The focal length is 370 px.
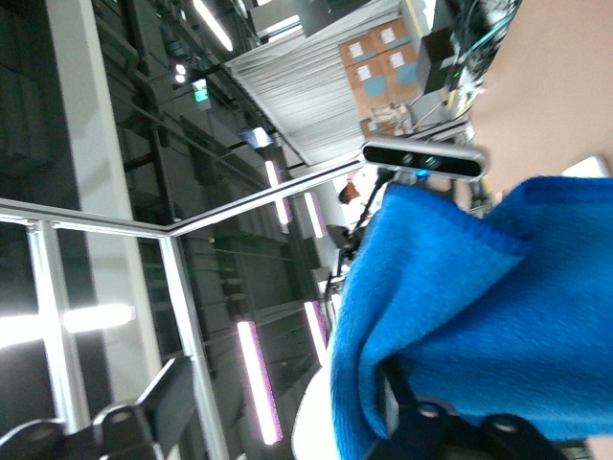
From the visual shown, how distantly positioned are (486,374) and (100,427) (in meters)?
0.130

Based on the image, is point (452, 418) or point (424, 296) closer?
point (452, 418)

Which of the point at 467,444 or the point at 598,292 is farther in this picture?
the point at 598,292

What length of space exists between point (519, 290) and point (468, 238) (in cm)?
3.3

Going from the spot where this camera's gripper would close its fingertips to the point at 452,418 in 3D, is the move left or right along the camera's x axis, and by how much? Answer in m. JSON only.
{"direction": "right", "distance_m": 0.052}

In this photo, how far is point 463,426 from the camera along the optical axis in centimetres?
10.6

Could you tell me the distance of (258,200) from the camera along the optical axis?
3.781 feet

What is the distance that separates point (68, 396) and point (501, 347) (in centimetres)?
92.0

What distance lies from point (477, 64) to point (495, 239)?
85.2 centimetres

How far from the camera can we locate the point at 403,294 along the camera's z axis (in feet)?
0.459

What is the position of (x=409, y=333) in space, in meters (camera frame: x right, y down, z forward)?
(0.037, 0.038, 0.137)

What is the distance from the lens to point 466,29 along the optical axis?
773 mm

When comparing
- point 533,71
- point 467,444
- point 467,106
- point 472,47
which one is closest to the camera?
point 467,444

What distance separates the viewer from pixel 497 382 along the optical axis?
137 millimetres

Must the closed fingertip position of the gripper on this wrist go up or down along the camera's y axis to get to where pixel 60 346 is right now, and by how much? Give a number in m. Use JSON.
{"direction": "down", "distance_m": 0.188}

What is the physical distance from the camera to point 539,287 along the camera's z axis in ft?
0.451

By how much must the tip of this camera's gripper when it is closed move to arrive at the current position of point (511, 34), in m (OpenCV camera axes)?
(0.403, -0.442, 0.546)

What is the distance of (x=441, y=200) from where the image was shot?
0.135 m

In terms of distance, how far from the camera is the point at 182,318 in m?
1.259

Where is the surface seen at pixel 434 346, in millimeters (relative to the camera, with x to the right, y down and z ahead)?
(48, 44, 142)

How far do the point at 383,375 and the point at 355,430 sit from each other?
0.025 meters

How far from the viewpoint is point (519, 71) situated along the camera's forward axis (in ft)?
2.344

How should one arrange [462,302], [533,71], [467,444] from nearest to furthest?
[467,444] < [462,302] < [533,71]

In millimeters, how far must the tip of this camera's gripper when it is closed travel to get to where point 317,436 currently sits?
53

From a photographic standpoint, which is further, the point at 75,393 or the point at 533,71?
the point at 75,393

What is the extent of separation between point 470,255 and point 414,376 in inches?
2.07

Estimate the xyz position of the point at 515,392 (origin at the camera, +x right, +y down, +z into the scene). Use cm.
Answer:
(7.6, 5.9, 13.6)
